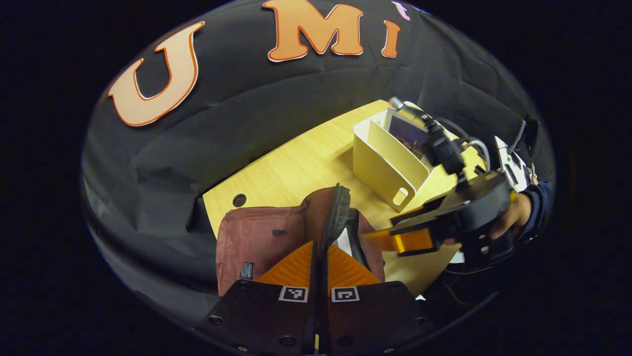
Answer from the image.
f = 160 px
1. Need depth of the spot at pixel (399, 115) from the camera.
Approximately 362 millimetres.
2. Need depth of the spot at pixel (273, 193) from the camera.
Approximately 519 millimetres.
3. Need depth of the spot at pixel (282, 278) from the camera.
Approximately 81 millimetres.
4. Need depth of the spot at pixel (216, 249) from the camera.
Approximately 301 millimetres.
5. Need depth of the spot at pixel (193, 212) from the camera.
Approximately 461 millimetres.
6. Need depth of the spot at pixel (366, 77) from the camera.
Approximately 542 millimetres.
